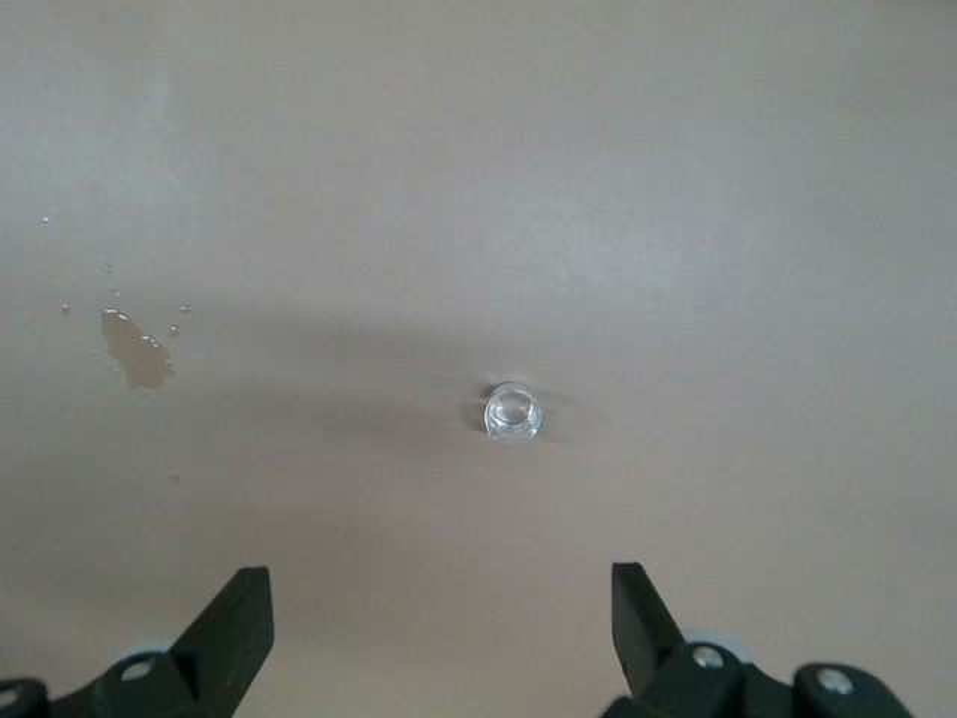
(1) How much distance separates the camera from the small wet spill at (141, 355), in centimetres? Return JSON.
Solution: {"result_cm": 58.7}
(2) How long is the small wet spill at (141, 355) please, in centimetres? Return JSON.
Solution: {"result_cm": 8.8}
